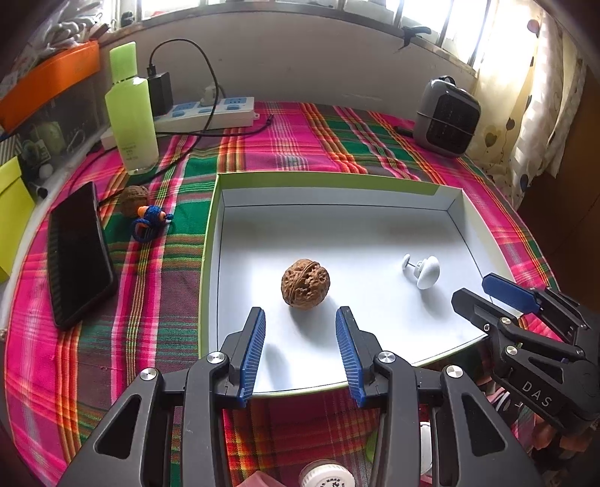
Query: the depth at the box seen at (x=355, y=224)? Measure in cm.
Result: 19.0 cm
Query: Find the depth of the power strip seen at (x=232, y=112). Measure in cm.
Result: 26.3 cm
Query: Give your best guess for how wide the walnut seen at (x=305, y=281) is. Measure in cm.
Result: 2.8 cm
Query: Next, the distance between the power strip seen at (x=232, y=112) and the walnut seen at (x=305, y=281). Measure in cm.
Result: 26.6 cm
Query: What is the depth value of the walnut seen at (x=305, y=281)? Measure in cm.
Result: 12.9 cm
